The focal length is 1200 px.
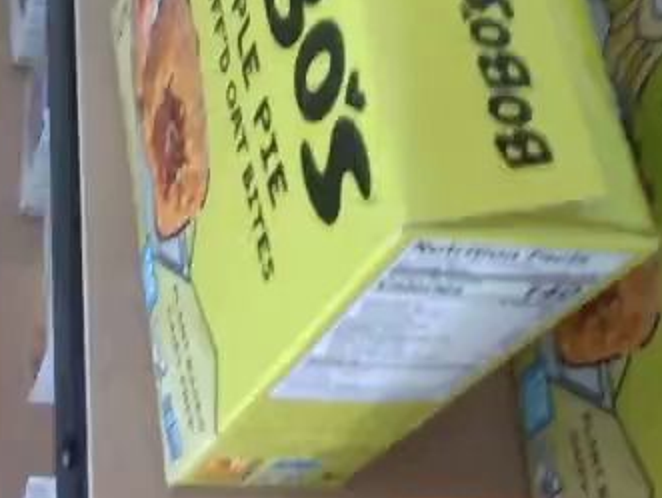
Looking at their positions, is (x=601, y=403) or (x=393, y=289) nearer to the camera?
(x=393, y=289)

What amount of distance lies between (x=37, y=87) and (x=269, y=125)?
31.84 inches

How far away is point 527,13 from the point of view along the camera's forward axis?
212 millimetres

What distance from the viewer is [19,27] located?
42.43 inches

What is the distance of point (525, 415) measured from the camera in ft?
1.129

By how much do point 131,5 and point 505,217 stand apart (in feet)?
0.604

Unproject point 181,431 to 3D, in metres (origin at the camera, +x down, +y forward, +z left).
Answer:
(0.045, 0.294, 0.037)

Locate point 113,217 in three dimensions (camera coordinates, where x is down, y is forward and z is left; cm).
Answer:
(-0.9, 34.2, 6.2)

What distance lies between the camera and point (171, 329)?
30.0 cm

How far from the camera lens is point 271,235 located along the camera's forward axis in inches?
9.35

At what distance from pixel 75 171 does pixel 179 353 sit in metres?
0.091

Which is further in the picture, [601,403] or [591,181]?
[601,403]

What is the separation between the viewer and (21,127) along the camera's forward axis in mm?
1086

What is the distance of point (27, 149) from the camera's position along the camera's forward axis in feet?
3.370

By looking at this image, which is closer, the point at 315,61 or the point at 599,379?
the point at 315,61

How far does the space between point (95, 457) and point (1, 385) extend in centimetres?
69.5

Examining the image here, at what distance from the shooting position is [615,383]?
30.5cm

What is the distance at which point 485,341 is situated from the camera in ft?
0.774

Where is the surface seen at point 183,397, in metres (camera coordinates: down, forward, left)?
(0.036, 0.292, 0.036)

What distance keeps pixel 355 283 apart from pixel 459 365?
0.050 m

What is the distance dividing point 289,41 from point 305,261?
0.137ft
